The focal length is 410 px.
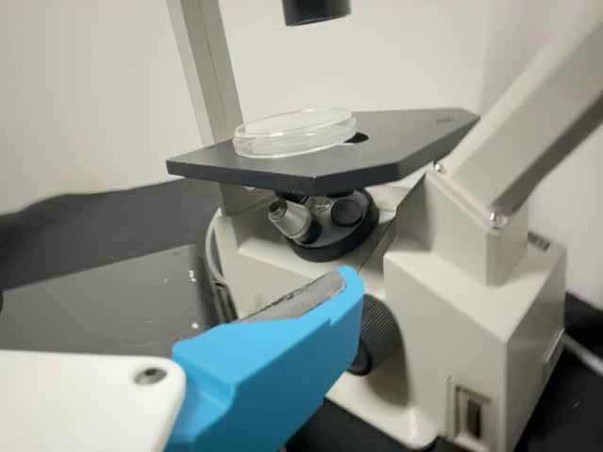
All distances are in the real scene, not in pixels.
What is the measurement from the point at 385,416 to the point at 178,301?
15.5 centimetres

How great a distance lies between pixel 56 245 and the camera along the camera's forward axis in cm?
75.1

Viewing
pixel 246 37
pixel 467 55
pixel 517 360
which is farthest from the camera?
pixel 246 37

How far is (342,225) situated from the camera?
0.298 metres

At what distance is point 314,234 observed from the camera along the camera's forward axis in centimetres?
30.0

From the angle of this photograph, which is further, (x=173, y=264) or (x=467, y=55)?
(x=467, y=55)

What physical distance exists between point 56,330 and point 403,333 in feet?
0.653

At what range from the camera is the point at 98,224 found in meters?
0.831

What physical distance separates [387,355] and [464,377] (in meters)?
0.043

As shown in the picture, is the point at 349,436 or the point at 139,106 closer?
the point at 349,436

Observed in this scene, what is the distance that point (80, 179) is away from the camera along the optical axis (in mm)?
1078

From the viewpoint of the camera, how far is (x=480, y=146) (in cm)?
21.6

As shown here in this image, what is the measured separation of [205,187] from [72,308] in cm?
74.1

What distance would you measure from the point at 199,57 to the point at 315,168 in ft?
0.678

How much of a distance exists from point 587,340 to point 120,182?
1068mm

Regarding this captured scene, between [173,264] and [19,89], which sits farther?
[19,89]

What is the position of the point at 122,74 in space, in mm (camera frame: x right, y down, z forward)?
(-432, -363, 999)

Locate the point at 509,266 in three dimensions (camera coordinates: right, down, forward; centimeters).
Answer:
(12.0, 2.4, 24.0)

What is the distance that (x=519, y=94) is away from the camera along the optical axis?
199 mm

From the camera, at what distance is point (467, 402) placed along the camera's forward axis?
0.231 metres

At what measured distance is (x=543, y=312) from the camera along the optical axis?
0.239 meters

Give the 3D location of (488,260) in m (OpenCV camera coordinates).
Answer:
(0.102, 0.019, 0.225)

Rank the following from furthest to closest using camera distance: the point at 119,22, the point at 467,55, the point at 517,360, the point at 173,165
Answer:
the point at 119,22
the point at 467,55
the point at 173,165
the point at 517,360
